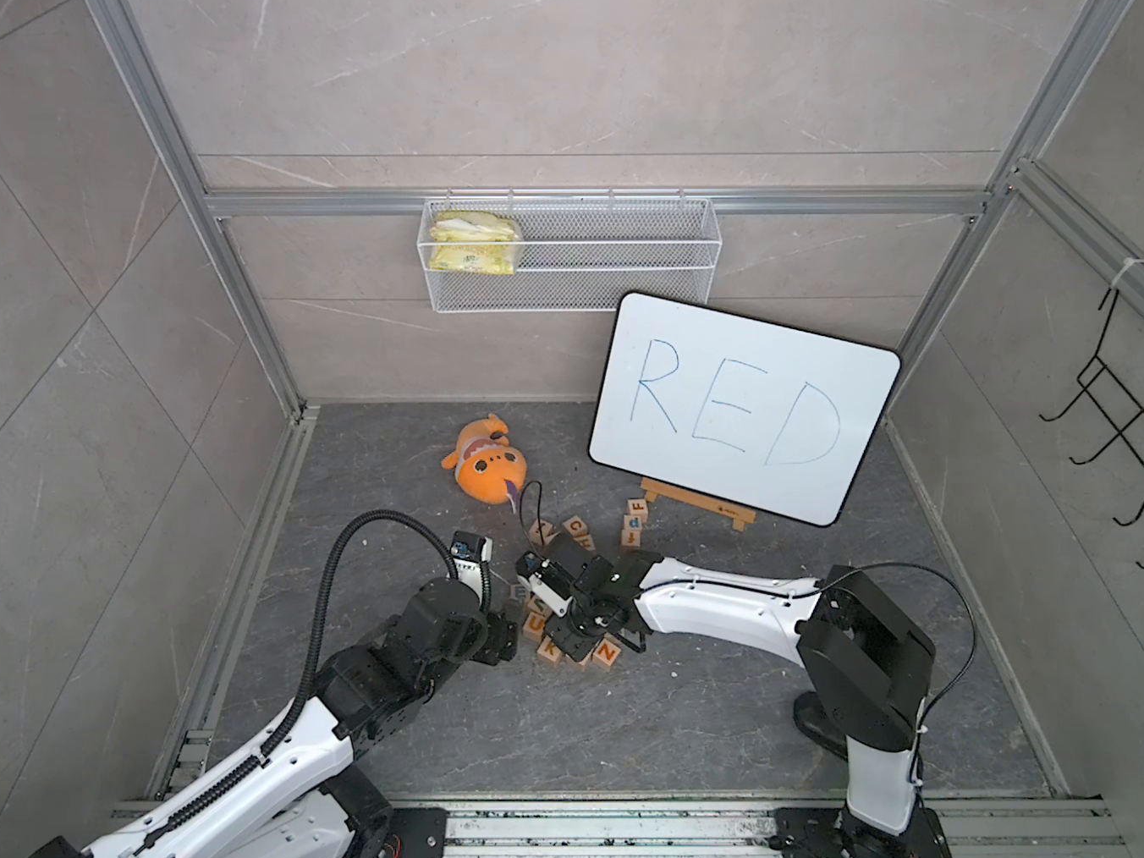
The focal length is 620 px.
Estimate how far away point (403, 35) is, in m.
0.782
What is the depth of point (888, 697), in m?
0.488
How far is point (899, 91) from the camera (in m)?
0.837
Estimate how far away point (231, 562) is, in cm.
106.5
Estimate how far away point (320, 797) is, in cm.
64.5
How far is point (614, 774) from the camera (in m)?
0.803
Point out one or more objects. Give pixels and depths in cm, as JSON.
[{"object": "yellow packet in basket", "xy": [481, 244], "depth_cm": 89.4}, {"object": "white wire mesh basket", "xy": [510, 251], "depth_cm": 89.4}, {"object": "wooden easel stand", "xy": [740, 516], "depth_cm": 101.0}, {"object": "white whiteboard with RED", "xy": [694, 398], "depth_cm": 97.3}]
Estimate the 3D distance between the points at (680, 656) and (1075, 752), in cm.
53.6
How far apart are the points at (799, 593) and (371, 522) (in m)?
0.401
